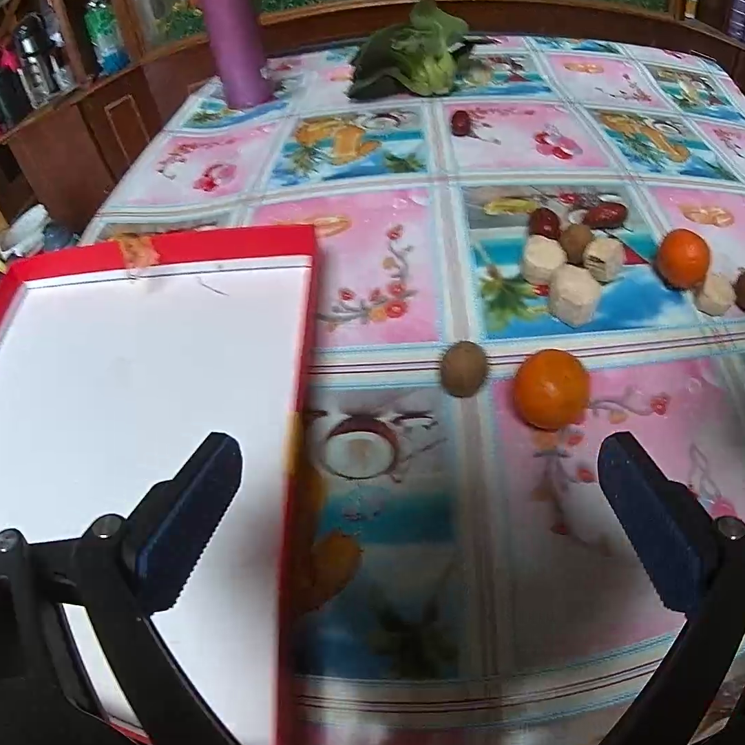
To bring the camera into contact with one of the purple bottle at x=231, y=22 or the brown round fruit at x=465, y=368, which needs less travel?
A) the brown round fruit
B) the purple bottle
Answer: A
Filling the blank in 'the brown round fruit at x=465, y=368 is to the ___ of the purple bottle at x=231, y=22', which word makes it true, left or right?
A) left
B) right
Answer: B
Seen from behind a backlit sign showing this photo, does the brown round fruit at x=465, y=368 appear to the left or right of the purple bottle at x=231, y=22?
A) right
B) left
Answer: B
